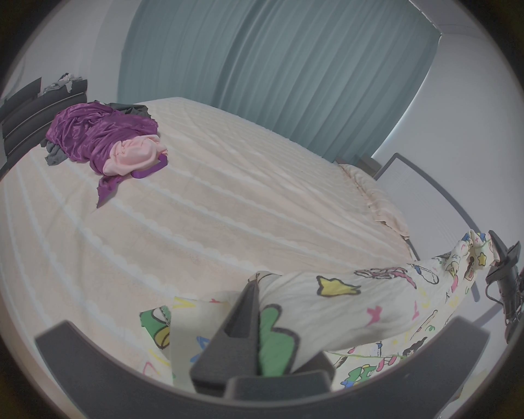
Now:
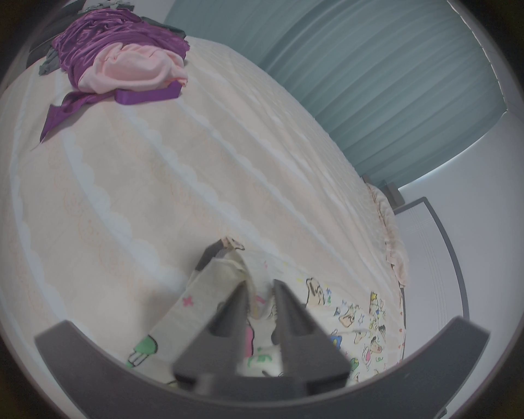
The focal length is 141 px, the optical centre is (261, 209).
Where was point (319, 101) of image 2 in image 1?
[271, 113]
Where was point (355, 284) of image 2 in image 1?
[327, 241]
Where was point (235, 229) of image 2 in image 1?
[219, 221]
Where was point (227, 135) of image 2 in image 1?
[203, 177]
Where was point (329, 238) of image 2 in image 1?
[289, 214]
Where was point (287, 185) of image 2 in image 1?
[247, 192]
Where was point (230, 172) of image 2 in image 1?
[210, 196]
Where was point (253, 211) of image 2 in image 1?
[228, 211]
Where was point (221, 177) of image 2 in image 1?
[206, 200]
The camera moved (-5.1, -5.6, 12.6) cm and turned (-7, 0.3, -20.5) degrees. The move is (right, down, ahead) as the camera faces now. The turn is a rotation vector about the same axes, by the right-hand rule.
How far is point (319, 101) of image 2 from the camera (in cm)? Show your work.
Same point in image 1: (271, 113)
Lens distortion: too large to triangulate
Depth by eye ≈ 96.3 cm
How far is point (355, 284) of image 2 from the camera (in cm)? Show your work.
Same point in image 1: (327, 241)
Lens distortion: too large to triangulate
Depth by eye ≈ 23.2 cm
